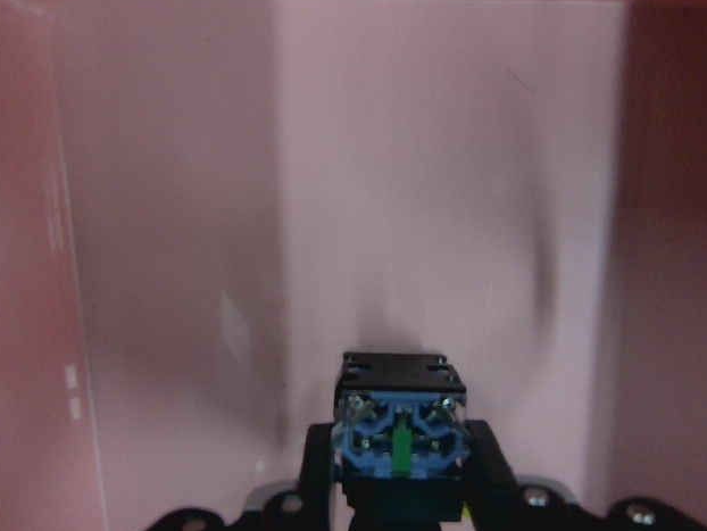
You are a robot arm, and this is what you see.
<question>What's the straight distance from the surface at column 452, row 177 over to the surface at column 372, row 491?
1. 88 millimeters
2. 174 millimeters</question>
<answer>1</answer>
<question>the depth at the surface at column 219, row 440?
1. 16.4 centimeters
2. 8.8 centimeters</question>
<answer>1</answer>
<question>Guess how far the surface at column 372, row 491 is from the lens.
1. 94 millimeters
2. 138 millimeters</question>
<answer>2</answer>
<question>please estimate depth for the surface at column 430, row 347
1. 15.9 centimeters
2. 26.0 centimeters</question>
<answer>1</answer>
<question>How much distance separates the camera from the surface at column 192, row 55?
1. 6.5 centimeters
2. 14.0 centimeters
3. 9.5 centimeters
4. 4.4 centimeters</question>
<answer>2</answer>
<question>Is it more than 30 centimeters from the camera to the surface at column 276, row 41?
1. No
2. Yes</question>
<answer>1</answer>
